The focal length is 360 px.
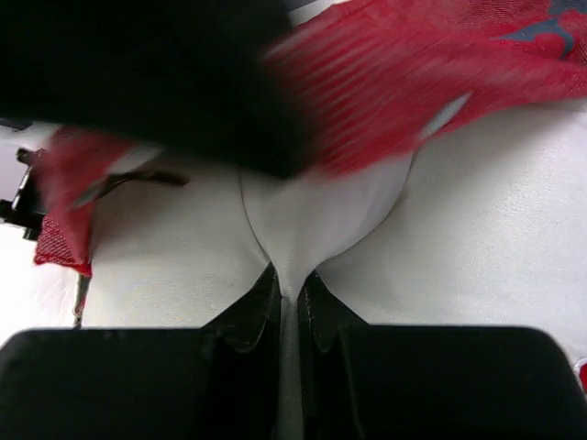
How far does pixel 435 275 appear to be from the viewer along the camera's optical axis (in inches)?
5.07

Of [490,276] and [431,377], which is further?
[490,276]

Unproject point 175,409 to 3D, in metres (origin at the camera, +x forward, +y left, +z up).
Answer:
(0.039, 0.013, -0.021)

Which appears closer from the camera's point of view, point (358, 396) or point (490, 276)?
point (358, 396)

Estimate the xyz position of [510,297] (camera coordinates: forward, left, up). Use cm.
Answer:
(12.4, -7.5, -2.7)

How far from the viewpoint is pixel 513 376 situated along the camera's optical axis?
0.030 metres

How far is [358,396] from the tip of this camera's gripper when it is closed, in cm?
10.8

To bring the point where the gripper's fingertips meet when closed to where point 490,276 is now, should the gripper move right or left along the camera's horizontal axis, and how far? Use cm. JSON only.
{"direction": "right", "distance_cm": 6.9}

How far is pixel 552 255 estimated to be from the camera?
0.413 feet

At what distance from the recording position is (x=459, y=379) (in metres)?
0.029

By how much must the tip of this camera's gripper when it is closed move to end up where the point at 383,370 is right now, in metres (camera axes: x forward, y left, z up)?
(-0.116, -0.008, 0.007)

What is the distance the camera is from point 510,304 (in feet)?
0.405

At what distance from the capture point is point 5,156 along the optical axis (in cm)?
28.9

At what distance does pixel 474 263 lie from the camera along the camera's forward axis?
0.127 m

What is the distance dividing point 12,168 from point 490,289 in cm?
34.6

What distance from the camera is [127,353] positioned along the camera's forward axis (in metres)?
0.031

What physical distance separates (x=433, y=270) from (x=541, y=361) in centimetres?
10.3

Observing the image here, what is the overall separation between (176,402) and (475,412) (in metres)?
0.030

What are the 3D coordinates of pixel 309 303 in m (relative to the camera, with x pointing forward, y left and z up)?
(0.097, -0.004, -0.022)

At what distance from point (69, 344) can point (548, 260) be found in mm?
144

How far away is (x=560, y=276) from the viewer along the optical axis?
12.4 cm

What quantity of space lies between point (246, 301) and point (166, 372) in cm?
6.3

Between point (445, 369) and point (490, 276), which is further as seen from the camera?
point (490, 276)

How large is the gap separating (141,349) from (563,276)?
0.142 m
